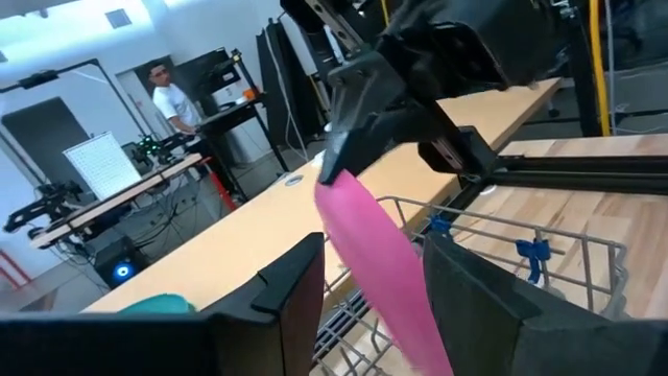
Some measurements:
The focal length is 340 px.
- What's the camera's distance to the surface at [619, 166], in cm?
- 52.5 centimeters.
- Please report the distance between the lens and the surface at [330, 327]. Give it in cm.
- 47.9 centimeters.
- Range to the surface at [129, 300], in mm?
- 890 millimeters.
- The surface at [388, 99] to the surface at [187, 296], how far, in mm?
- 734 millimeters.
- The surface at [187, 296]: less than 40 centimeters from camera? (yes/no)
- No.
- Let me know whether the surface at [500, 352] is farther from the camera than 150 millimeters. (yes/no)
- No.
